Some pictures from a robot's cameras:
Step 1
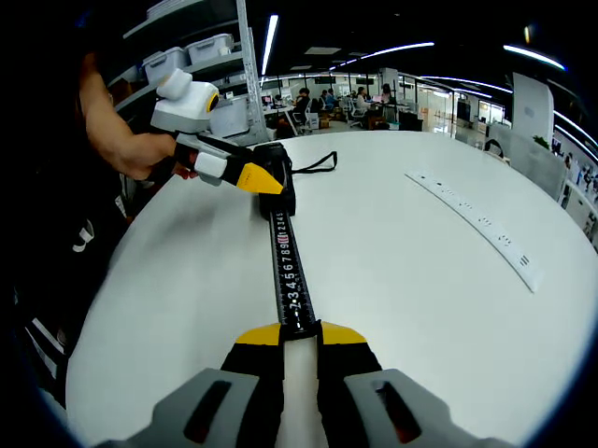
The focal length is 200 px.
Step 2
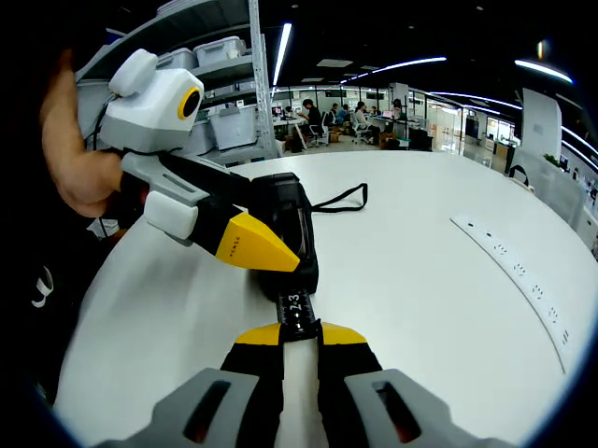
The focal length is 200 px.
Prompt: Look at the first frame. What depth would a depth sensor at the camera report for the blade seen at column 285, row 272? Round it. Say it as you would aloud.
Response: sixteen centimetres

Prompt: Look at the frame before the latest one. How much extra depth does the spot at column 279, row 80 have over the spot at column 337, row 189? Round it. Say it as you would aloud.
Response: four hundred fifty-four centimetres

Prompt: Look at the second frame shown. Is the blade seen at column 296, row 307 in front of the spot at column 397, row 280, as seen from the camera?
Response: yes

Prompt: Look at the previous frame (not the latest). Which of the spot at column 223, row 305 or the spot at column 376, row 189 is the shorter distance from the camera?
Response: the spot at column 223, row 305

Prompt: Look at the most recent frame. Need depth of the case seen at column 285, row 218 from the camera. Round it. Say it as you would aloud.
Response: thirteen centimetres

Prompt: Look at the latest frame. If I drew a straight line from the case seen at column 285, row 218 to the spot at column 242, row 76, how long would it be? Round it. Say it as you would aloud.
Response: one hundred thirty-eight centimetres

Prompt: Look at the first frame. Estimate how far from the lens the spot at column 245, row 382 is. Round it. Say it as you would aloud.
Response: five centimetres

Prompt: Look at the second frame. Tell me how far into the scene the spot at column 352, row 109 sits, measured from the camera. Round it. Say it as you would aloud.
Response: five hundred twenty-one centimetres

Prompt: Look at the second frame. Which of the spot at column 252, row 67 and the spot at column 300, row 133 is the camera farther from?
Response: the spot at column 300, row 133

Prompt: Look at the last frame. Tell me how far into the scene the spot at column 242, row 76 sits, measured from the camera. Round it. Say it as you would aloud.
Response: ninety-eight centimetres

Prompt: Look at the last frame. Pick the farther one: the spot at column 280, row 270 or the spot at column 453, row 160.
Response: the spot at column 453, row 160

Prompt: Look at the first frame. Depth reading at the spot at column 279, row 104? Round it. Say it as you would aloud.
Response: three hundred ninety-eight centimetres

